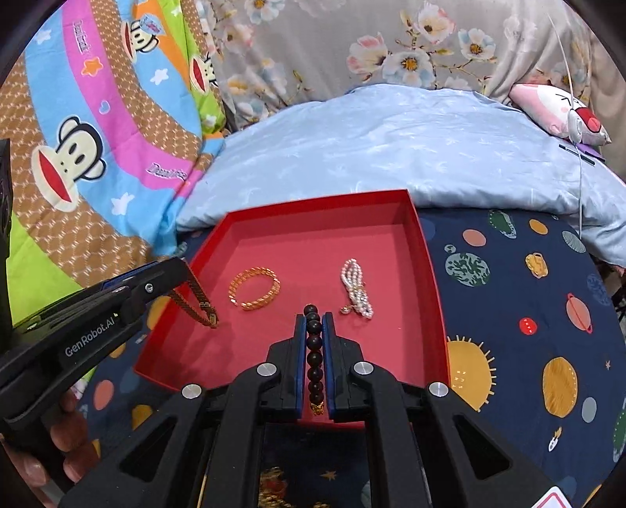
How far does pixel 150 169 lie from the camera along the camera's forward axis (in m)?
0.45

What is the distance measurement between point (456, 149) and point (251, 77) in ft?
3.02

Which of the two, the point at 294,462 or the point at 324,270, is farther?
the point at 324,270

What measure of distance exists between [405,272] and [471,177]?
194 millimetres

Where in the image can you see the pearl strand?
(355, 288)

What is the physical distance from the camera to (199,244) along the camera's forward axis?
1.226ft

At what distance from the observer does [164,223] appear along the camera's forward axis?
377 mm

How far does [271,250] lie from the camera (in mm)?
307

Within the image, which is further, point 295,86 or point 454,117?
point 295,86

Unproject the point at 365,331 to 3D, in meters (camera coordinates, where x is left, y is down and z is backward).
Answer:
(-0.043, 0.058, -0.197)

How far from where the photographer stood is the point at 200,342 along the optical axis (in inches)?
8.83

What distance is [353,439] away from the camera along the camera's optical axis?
0.434 ft

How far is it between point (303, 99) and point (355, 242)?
3.053 feet

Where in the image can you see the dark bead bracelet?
(313, 354)

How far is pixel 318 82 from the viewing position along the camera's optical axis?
0.82 meters

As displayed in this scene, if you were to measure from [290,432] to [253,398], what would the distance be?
11.6 cm

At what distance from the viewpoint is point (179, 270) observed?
139mm

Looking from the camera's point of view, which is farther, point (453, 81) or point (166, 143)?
point (453, 81)

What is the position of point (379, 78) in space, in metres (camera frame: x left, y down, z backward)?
(-0.267, -0.761, -0.757)
